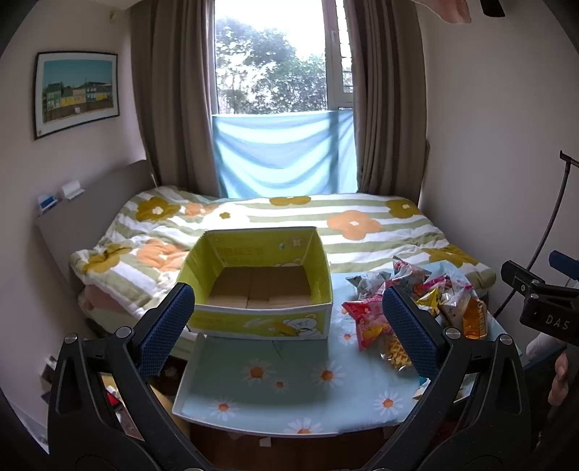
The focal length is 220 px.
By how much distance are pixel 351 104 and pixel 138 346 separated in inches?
68.55

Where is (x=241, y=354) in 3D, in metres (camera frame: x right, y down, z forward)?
(-0.093, 0.263, 0.381)

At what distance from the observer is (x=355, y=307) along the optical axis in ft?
1.316

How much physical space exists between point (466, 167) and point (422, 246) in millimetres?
507

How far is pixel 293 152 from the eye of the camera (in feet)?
5.325

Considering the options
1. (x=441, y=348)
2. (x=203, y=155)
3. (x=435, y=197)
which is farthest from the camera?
(x=203, y=155)

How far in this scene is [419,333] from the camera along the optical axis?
73 mm

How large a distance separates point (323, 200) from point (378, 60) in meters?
1.010

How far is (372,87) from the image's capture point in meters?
1.168

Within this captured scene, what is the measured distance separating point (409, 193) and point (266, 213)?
1.078 m

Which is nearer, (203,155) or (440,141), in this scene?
(440,141)

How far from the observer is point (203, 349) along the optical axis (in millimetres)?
388

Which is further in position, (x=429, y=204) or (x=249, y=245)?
(x=429, y=204)

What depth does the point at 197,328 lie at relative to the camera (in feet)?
1.316

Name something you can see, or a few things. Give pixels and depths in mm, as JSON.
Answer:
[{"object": "flowered striped quilt", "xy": [326, 221], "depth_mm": 1202}, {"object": "daisy cloth", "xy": [282, 384], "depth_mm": 320}, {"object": "empty yellow-green cardboard box", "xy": [261, 286], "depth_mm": 552}]

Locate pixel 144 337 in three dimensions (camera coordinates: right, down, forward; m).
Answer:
(-0.057, 0.045, 0.066)

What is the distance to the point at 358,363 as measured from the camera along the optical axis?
345mm

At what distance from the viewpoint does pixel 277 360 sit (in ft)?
1.211
